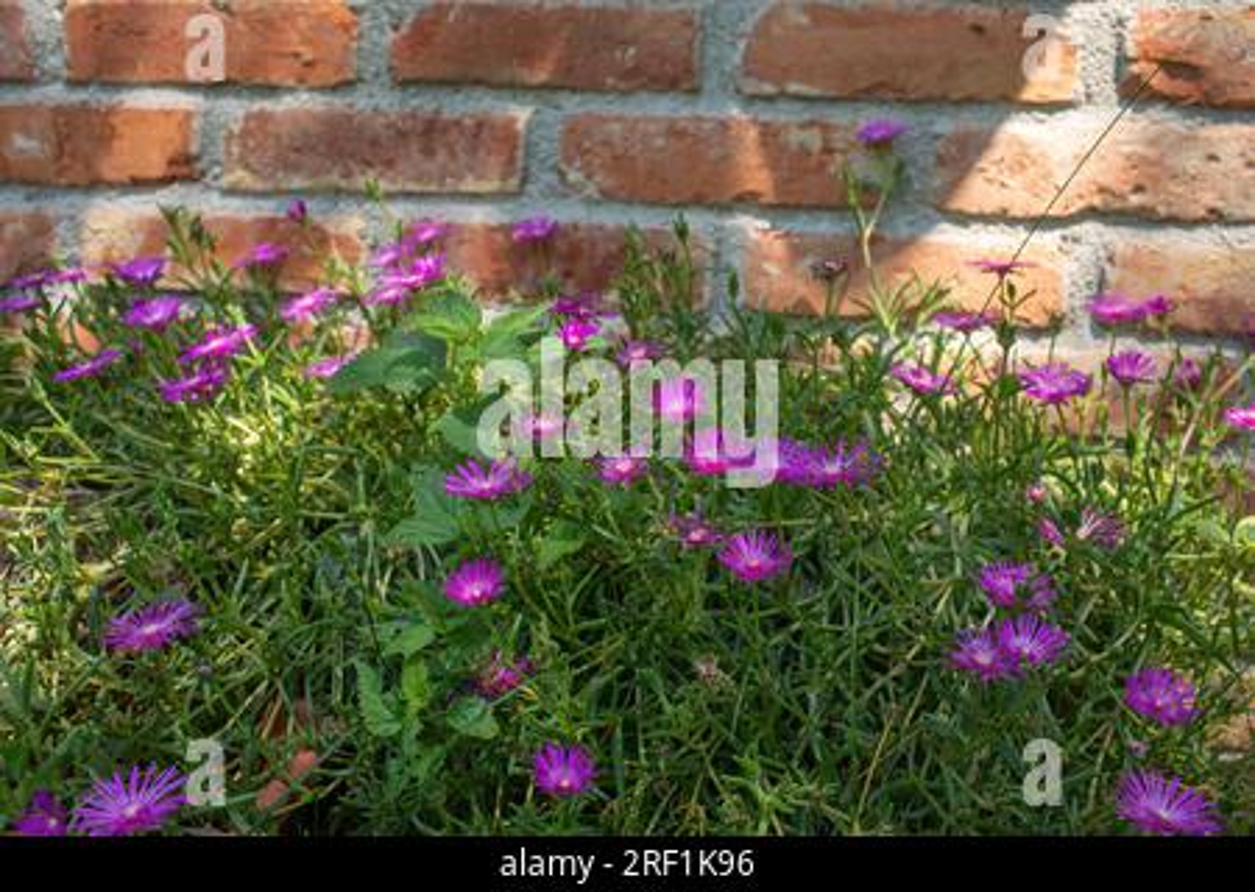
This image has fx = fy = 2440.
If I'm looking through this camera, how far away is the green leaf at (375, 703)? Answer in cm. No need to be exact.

115 cm

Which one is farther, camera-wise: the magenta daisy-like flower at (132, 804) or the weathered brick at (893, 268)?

the weathered brick

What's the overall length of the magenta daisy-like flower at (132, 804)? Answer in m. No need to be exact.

0.05 m

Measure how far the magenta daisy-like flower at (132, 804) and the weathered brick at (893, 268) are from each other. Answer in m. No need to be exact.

0.56 m

